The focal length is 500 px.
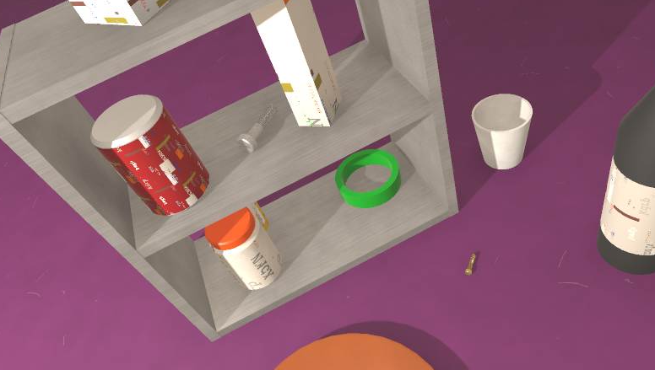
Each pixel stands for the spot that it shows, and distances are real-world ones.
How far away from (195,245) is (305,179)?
19.7 centimetres

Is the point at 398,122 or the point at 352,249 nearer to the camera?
the point at 398,122

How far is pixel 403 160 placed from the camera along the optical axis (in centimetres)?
75.0

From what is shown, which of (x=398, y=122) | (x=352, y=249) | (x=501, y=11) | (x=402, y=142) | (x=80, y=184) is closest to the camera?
(x=80, y=184)

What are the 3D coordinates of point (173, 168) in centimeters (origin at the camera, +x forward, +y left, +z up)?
(48.9, 15.1, 1.6)

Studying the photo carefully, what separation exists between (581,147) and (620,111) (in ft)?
0.29

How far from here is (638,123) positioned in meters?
0.43

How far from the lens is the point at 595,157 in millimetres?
673

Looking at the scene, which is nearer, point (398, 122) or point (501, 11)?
point (398, 122)

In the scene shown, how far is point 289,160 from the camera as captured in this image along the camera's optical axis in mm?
534

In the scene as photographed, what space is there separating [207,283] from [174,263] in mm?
100

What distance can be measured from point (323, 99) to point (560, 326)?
35.8 centimetres

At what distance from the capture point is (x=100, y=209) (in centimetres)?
46.9

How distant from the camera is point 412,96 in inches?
21.55

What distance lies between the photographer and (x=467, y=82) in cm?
84.8

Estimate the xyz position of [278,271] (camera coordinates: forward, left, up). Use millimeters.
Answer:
(666, 66, -116)

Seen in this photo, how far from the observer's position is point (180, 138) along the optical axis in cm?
49.4
